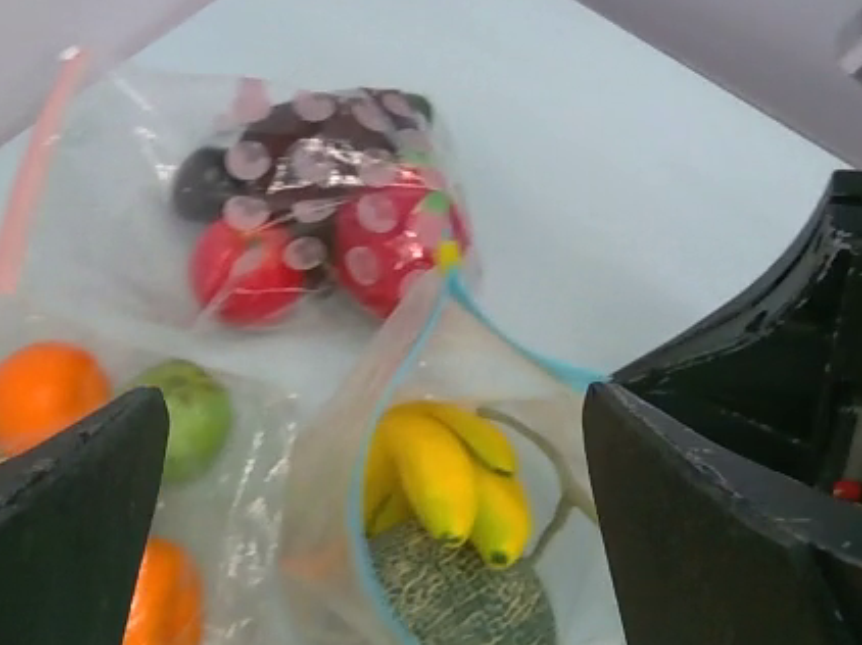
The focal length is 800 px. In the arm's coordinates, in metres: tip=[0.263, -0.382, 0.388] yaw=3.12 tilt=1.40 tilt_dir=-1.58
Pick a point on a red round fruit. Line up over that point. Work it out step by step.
Red round fruit: pixel (242, 276)
Spot straight below the gripper: (406, 618)
Error right in the picture ≈ -0.100 m
Error up in the picture ≈ 0.206 m
Picture right, in the arm's axes = (cos(yaw), sin(yaw)) = (cos(3.12), sin(3.12)) = (-1.000, 0.022)
Picture up, in the arm's axes = (-sin(yaw), cos(yaw)) = (-0.022, -1.000)
Move = error right * picture right + error up * picture up = -0.100 * (-1.000, 0.022) + 0.206 * (-0.022, -1.000) = (0.095, -0.208) m
Goal = tip + move = (0.263, -0.382) + (0.095, -0.208) = (0.358, -0.590) m
Distance to move = sqrt(0.095^2 + (-0.208)^2) = 0.229 m
Lined up before moving (within 0.02 m)? 0.229 >= 0.02, so no
